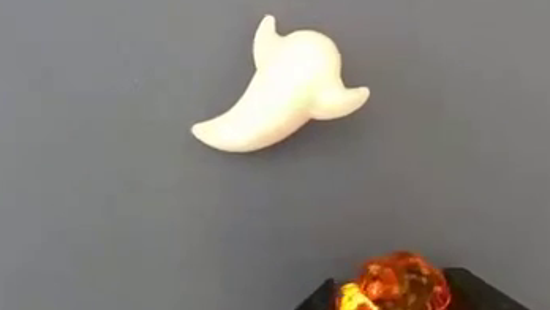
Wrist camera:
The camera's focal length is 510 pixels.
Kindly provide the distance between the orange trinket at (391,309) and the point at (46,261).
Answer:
Estimated: 7.2 centimetres.
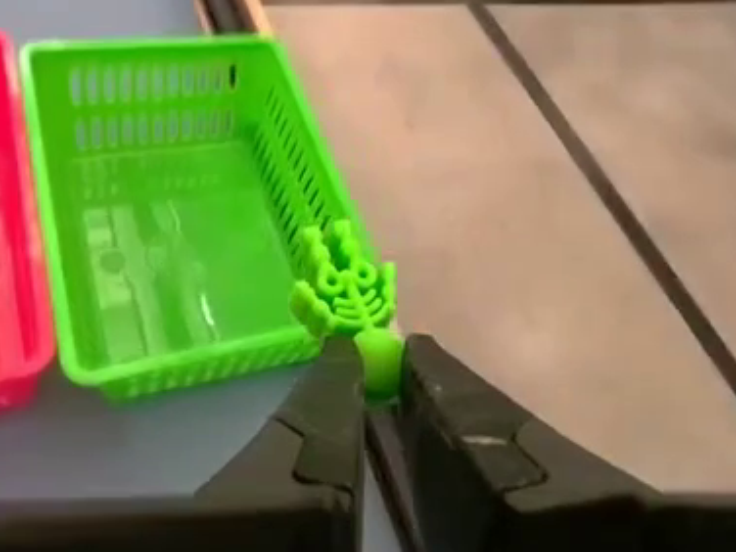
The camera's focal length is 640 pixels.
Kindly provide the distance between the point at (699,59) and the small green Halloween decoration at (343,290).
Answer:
Estimated: 254.2 centimetres.
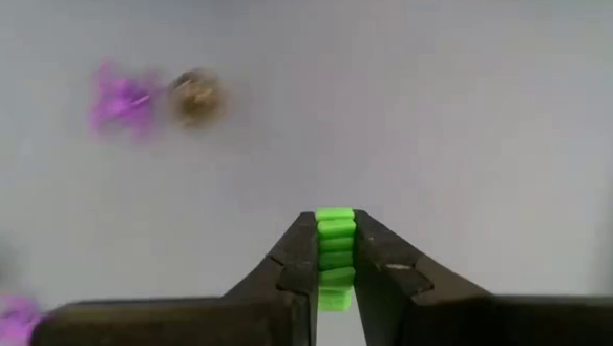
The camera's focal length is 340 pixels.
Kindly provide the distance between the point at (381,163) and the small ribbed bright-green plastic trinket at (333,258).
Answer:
Estimated: 7.8 centimetres.
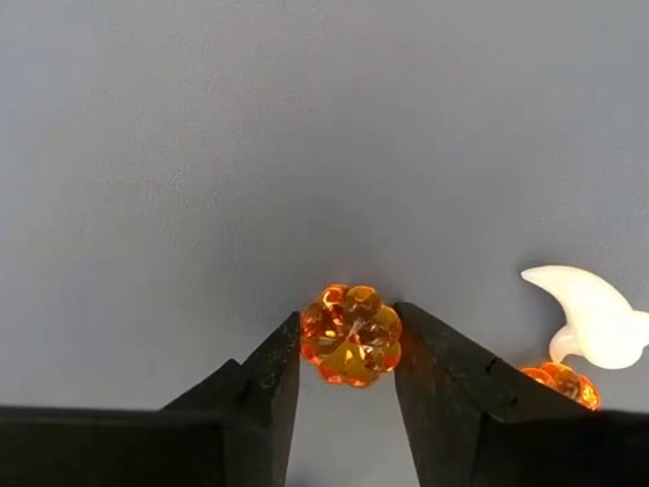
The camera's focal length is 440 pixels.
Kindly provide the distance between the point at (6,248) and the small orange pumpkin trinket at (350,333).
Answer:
Estimated: 8.1 centimetres.
